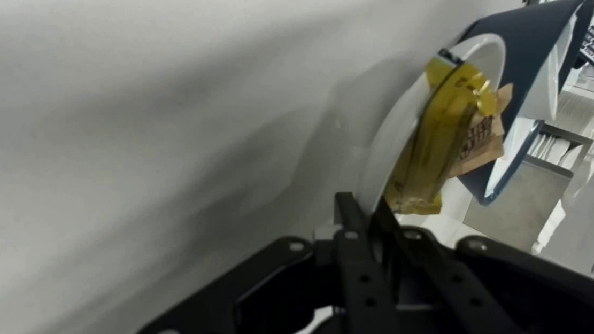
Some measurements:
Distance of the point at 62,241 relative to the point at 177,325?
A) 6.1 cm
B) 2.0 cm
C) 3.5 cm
A

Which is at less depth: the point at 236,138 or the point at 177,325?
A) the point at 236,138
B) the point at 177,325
B

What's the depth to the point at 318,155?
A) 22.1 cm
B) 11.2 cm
A

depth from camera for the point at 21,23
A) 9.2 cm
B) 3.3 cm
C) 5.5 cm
A

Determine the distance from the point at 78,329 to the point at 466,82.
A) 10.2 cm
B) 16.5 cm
B

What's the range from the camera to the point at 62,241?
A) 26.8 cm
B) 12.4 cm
B

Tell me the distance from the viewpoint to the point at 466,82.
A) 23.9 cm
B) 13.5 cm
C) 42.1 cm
B

